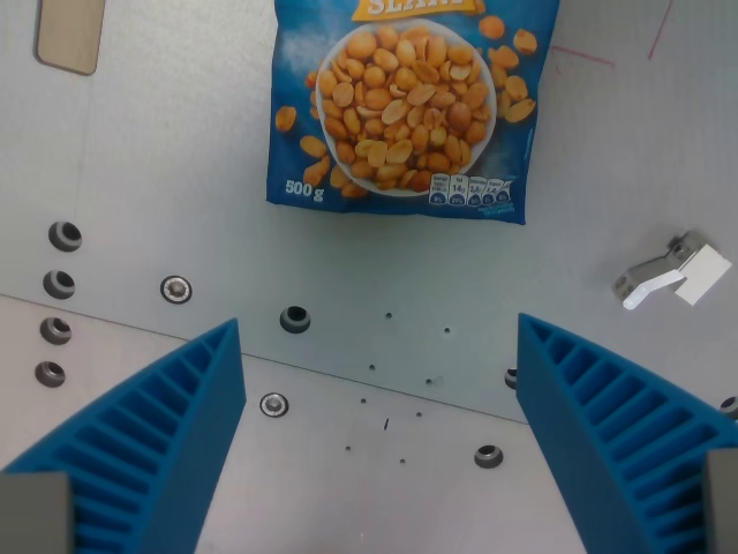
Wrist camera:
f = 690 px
### Depth of the point at x=411, y=172 from the viewer? Use centimeters.
Roughly 36.2 centimetres

### Depth of the small white clip at x=675, y=275 from the viewer? Use centimeters.
Roughly 39.2 centimetres

### Depth of the tan tag at x=72, y=35 from the viewer? Use centimeters.
Roughly 35.4 centimetres

### Depth of the point at x=231, y=40 from the viewer? Use centimeters.
Roughly 35.4 centimetres

### Depth of the point at x=383, y=323 from the viewer? Use centimeters.
Roughly 42.5 centimetres

### Depth of the point at x=23, y=169 from the viewer? Use centimeters.
Roughly 38.4 centimetres

